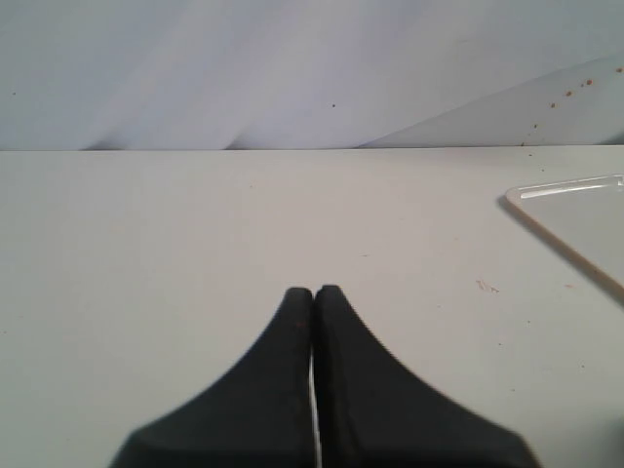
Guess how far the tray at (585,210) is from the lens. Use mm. Roughly 560 mm.
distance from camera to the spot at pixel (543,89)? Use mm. 702 mm from the camera.
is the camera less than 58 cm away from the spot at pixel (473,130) no
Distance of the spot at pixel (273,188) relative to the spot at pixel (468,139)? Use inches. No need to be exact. They're about 13 in apart.
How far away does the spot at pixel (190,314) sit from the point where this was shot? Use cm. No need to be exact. That's 40 cm.
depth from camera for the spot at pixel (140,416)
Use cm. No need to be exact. The spot at pixel (140,416) sits about 31 cm away.
